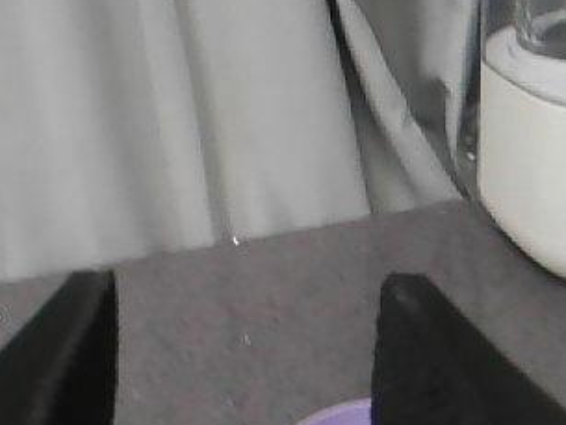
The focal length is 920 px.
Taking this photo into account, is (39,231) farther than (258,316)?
Yes

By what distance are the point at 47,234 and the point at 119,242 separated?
6.5 centimetres

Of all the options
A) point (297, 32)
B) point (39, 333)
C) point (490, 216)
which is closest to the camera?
point (39, 333)

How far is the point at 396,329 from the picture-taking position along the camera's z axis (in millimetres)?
110

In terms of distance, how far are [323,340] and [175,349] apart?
115 millimetres

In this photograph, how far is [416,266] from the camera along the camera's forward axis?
0.792m

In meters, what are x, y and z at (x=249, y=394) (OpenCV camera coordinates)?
(-0.024, 0.127, 0.675)

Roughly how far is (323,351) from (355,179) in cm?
20.5

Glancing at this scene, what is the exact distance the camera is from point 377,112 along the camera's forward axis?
836 mm

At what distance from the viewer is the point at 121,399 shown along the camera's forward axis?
2.254 ft

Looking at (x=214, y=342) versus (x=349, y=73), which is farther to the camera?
(x=349, y=73)

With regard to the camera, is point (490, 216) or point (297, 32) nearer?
point (297, 32)

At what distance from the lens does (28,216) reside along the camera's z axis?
828 mm

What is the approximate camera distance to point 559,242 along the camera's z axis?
0.700 m

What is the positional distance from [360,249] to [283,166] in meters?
0.103

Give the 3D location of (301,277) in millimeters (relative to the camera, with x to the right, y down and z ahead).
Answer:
(15, 54, 797)

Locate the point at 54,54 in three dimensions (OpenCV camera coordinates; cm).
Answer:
(-19.1, -13.1, 75.7)

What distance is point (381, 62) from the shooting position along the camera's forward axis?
2.672 feet

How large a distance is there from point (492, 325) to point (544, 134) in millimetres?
148

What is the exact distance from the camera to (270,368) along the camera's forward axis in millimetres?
696

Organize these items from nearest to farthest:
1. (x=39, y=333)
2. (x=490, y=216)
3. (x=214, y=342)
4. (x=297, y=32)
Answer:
(x=39, y=333), (x=214, y=342), (x=297, y=32), (x=490, y=216)

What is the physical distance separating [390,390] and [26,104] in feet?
2.351

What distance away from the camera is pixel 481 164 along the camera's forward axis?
0.788m
